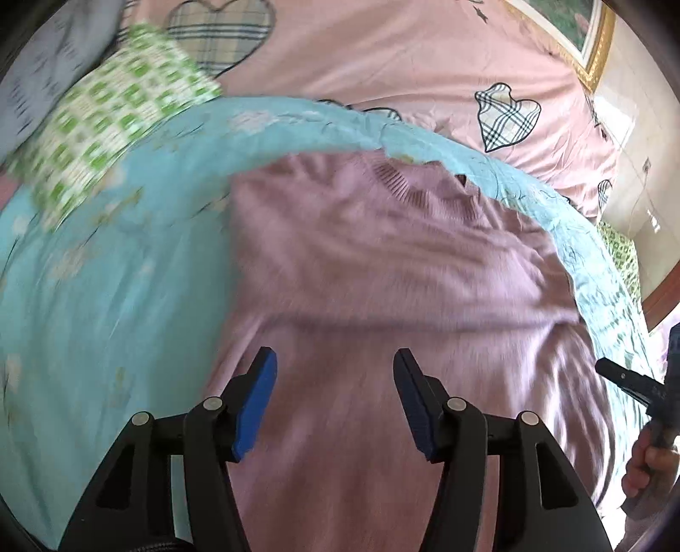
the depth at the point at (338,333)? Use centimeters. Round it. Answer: 20 cm
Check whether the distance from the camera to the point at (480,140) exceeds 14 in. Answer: yes
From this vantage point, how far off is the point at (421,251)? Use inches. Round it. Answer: 10 in
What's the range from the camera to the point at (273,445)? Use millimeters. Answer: 140 mm
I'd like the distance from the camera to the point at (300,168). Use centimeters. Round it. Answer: 29 cm
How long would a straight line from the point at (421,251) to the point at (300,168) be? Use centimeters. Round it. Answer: 17 cm
